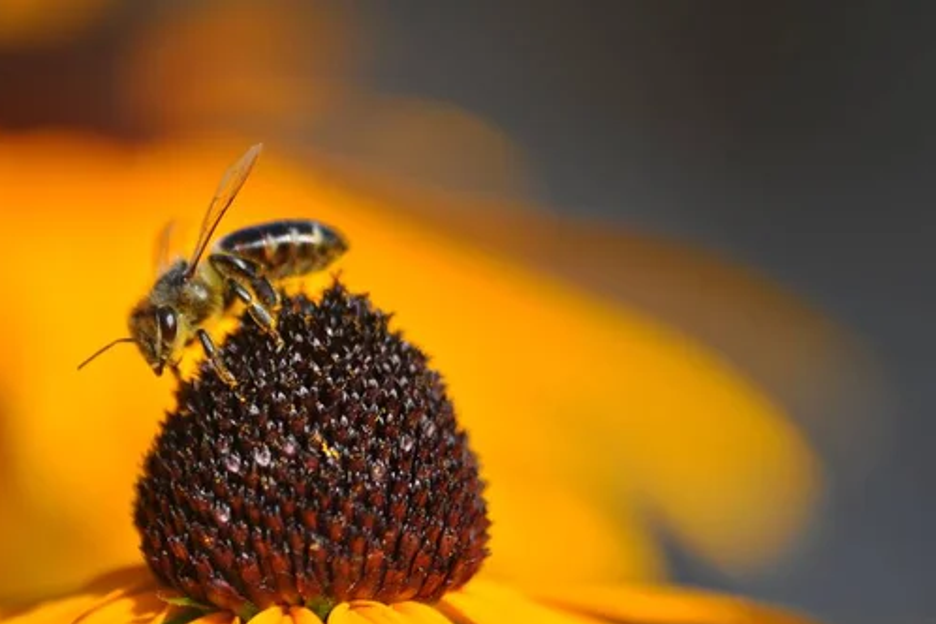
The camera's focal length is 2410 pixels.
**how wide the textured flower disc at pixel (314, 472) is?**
1.7 cm

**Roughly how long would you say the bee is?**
1.5 cm

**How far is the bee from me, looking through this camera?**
13.2 cm

